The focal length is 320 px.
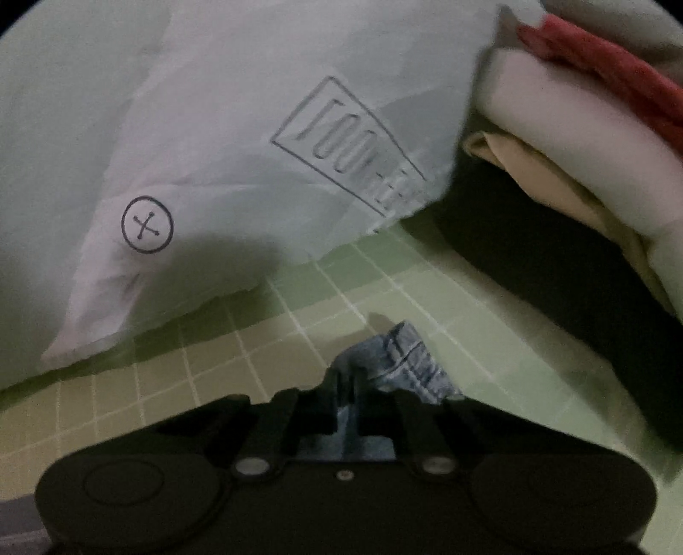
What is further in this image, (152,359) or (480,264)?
(480,264)

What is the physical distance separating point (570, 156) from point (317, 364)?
0.20 meters

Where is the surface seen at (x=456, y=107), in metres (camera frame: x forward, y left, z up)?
(0.159, -0.065, 0.115)

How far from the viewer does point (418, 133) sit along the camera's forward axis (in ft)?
0.53

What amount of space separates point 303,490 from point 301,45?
0.496 feet

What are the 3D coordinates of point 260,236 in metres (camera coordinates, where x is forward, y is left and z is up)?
(0.158, 0.046, 0.031)

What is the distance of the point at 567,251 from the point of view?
0.18m

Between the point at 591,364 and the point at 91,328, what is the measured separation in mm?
306

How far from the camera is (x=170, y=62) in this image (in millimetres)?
83

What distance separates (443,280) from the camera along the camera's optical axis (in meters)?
0.22

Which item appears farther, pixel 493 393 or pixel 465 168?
pixel 465 168

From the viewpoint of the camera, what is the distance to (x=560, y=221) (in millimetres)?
175

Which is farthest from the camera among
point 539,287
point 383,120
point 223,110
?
point 539,287

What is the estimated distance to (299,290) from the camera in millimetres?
217

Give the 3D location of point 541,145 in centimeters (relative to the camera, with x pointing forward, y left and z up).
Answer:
(16.3, -12.7, 10.0)

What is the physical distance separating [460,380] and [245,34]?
0.20 metres

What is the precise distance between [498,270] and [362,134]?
14.8cm

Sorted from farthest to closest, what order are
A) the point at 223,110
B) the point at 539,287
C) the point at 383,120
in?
the point at 539,287 > the point at 383,120 > the point at 223,110

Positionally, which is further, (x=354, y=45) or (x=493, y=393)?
(x=493, y=393)

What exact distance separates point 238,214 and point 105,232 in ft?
0.22

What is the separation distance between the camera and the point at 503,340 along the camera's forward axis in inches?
7.07

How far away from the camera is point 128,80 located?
3.08 inches

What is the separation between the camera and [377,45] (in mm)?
114
